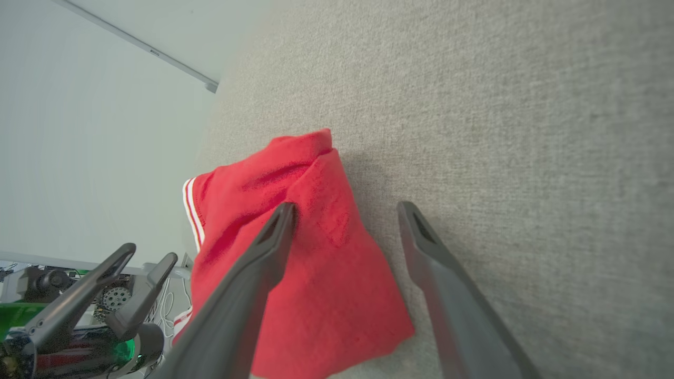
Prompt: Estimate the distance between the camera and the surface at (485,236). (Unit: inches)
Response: ~3.2 inches

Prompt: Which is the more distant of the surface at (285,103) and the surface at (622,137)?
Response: the surface at (285,103)

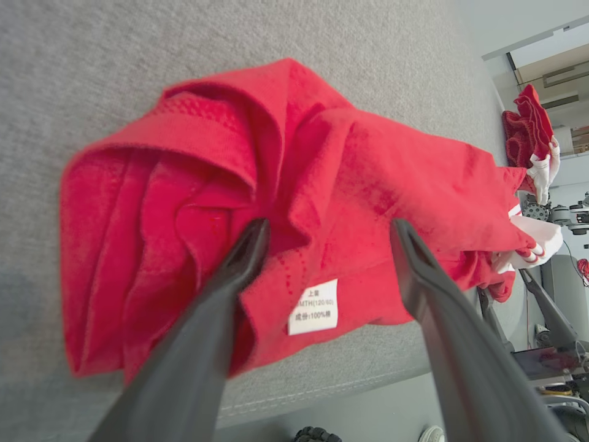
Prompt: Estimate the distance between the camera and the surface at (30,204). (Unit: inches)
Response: ~3.1 inches

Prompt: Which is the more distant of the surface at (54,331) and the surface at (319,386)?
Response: the surface at (319,386)

